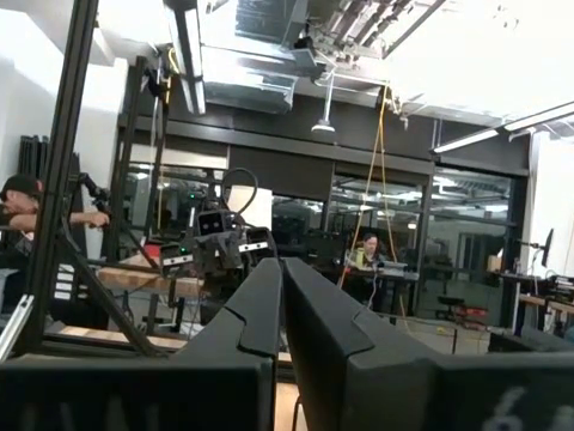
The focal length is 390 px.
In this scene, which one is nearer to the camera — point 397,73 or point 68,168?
point 68,168

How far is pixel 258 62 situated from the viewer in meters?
4.022

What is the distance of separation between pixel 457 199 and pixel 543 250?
4.455ft

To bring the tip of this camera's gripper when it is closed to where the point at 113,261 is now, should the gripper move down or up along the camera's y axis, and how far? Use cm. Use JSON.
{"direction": "down", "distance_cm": 20.9}

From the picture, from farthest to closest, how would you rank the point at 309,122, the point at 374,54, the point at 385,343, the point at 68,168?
the point at 309,122
the point at 374,54
the point at 68,168
the point at 385,343

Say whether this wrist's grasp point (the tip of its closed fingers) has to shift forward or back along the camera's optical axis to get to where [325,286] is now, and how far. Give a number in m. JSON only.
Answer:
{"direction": "back", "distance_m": 0.023}

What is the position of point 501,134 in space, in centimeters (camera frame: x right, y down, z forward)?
(262.6, -99.5, 505.0)

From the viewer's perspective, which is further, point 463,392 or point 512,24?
point 512,24

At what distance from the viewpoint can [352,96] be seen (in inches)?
193.60

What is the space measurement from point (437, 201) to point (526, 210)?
42.18 inches

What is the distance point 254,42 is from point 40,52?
2252 mm

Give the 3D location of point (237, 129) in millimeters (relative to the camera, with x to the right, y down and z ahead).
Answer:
(-619, -1051, 4783)

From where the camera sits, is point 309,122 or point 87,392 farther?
point 309,122

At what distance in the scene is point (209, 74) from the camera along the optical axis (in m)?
4.409

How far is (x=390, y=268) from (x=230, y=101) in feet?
8.817

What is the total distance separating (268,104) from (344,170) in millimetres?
1236

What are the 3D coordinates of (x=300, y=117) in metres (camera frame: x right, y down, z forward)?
(0.159, -1.216, 4.921)

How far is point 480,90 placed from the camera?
14.797 feet

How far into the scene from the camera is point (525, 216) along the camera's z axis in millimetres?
5076

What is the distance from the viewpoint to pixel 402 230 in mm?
4982

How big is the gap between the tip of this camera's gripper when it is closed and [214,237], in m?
0.478

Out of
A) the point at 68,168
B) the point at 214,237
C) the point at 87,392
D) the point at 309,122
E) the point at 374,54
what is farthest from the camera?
the point at 309,122

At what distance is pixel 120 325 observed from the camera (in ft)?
2.364

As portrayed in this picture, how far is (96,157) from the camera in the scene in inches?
162.44

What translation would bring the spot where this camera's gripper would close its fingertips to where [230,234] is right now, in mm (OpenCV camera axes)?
(-90, 11, 500)

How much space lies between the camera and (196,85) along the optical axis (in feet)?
13.383

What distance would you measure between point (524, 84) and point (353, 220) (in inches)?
90.21
